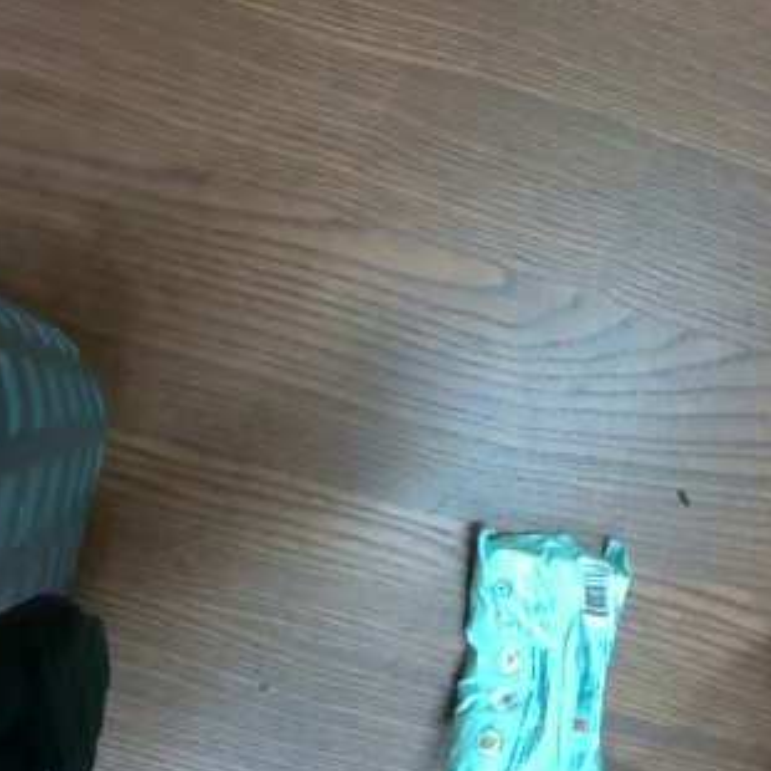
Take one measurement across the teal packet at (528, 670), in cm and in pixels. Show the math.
Real size ≈ 6.5 cm
Opposite edges: (465, 663), (605, 680)
Size in pixels = √((605 - 465)² + (680 - 663)²) = 141 px
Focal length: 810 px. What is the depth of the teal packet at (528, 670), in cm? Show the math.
Depth = focal length · real size / size in pixels = 810 · 6.5 / 141 = 37.3 cm
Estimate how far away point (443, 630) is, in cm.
38.7
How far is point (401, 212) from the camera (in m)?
0.390
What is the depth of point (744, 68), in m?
0.420
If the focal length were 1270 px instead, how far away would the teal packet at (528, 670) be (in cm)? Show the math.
Depth = focal length · real size / size in pixels = 1270 · 6.5 / 141 = 58.5 cm
